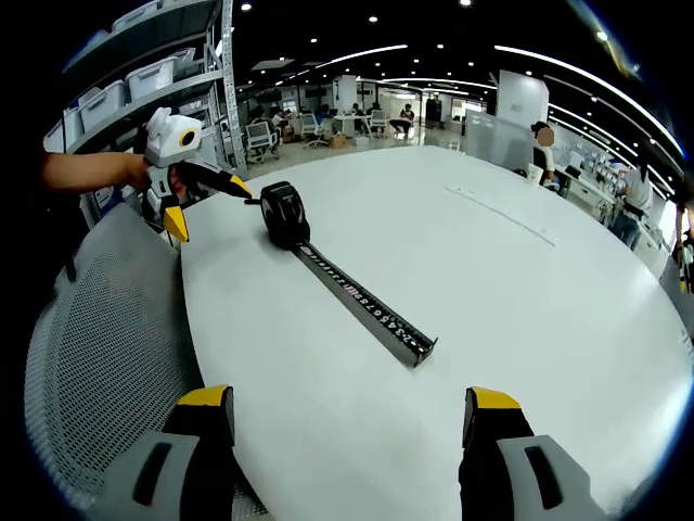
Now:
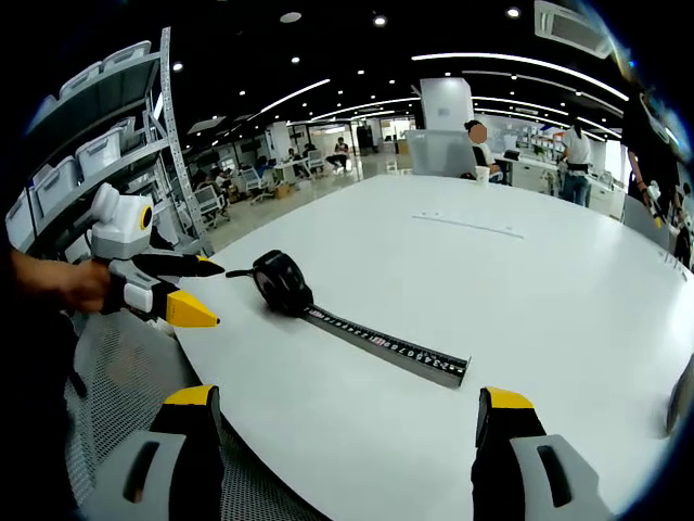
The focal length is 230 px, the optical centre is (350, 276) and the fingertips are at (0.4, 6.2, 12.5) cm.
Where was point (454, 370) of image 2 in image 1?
[414, 347]
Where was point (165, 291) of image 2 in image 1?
[167, 204]
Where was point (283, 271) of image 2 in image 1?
[283, 200]
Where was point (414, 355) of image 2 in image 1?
[380, 316]
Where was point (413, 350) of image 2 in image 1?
[382, 310]
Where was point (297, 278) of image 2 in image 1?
[296, 210]
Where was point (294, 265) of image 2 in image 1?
[297, 197]
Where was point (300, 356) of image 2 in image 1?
[280, 290]
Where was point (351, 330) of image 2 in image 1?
[331, 273]
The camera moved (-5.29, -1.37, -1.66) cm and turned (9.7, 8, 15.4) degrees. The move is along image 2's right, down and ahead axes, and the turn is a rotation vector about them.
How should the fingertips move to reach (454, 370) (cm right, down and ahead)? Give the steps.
Match in image 1: (414, 347)
Lens distortion: too large to triangulate
Depth ≈ 19.2 cm
Right of the camera ≈ 10.0 cm
Down from the camera ≈ 9.0 cm
Offset = (right, down, depth) − fingertips = (10.0, 9.0, 19.2) − (0.4, 6.2, 12.5) = (9.6, 2.8, 6.7) cm
Between the fingers? no
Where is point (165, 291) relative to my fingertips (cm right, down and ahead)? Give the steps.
Match in image 1: (167, 204)
Lens distortion: too large to triangulate
Depth ≈ 13.5 cm
Right of the camera ≈ -14.3 cm
Down from the camera ≈ 1.1 cm
Offset = (right, down, depth) − fingertips = (-14.3, 1.1, 13.5) − (0.4, 6.2, 12.5) = (-14.7, -5.1, 1.0) cm
Between the fingers? no
